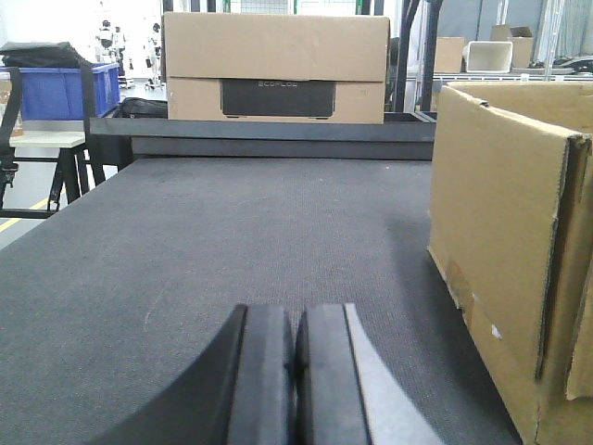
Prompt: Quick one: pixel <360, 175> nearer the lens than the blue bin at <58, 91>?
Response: Yes

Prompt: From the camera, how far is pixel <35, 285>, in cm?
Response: It's 47.8 cm away.

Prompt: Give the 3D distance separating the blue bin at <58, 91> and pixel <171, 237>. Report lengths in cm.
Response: Somewhere around 103.7 cm.

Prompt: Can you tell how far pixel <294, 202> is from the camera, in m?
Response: Around 0.731 m.

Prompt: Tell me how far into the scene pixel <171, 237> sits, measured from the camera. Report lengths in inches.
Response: It's about 23.5 in away.

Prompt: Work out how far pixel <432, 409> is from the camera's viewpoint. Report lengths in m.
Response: About 0.321 m.

